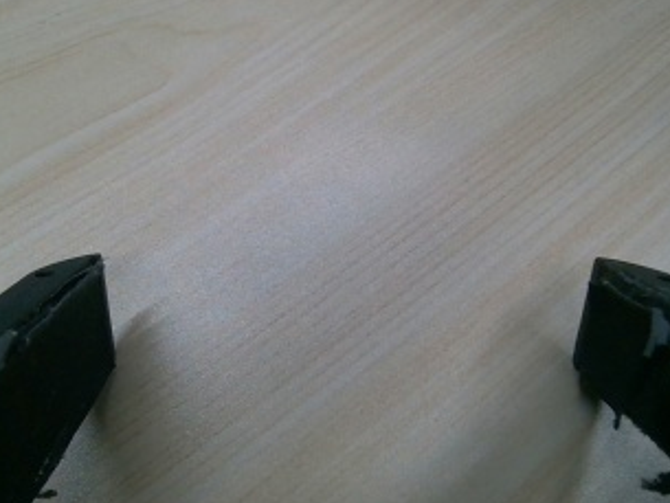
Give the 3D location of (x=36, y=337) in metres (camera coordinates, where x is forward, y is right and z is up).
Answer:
(0.063, -0.041, -0.012)

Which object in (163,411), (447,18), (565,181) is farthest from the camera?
(447,18)

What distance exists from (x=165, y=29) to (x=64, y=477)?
122 mm

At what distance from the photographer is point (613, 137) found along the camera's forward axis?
13.3 centimetres

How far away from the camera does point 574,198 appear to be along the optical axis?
12.3 cm

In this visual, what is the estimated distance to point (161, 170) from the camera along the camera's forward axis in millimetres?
118

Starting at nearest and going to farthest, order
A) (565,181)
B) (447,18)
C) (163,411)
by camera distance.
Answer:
(163,411)
(565,181)
(447,18)

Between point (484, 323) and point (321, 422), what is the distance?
0.042m

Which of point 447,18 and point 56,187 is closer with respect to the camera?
point 56,187

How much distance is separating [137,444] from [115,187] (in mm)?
61

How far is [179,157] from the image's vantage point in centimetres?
12.0

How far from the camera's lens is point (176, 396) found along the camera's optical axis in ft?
0.314

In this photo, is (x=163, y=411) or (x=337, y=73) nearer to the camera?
(x=163, y=411)

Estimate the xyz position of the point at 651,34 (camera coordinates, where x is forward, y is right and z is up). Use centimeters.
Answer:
(15.1, 9.6, 6.6)

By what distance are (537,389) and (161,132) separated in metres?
0.109

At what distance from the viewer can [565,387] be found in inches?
4.05

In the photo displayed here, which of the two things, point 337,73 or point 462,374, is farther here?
point 337,73

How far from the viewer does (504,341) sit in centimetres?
10.6

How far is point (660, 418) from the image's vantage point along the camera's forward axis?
2.91 inches

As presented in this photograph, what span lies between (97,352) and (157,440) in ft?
0.080

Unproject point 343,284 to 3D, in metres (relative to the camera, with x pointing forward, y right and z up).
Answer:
(0.109, 0.002, -0.007)

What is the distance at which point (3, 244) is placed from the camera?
107 millimetres

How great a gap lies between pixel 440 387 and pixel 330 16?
4.42 inches
